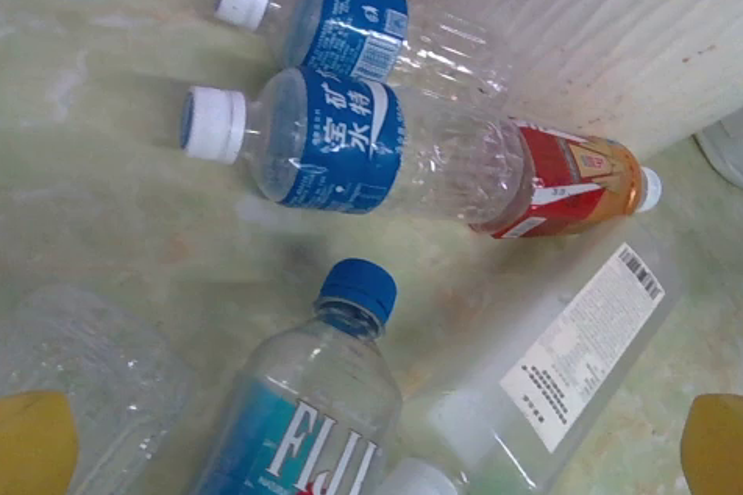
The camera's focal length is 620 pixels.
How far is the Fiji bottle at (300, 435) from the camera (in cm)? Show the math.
Physical span ≈ 5.3 cm
Opposite edges: (235, 404), (379, 474)
Span in the image = sqrt((379 - 235)^2 + (474 - 404)^2) = 160 px
Distance = focal length * physical span / span in the image = 620 * 5.3 / 160 = 20.5 cm
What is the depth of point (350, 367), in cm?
21.1
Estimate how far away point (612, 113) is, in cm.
36.0
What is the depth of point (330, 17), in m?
0.290
